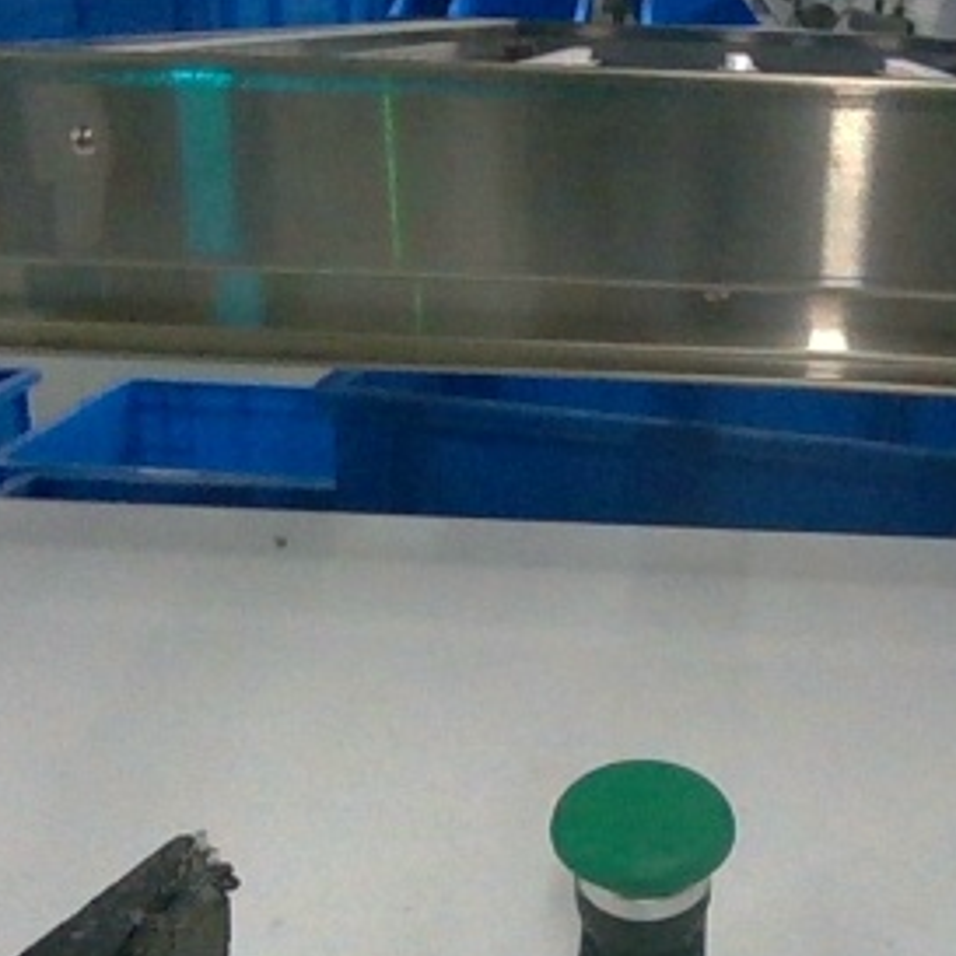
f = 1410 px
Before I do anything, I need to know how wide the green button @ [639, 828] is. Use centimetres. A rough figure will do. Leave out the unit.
4
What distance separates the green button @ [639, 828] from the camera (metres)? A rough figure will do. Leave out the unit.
0.29
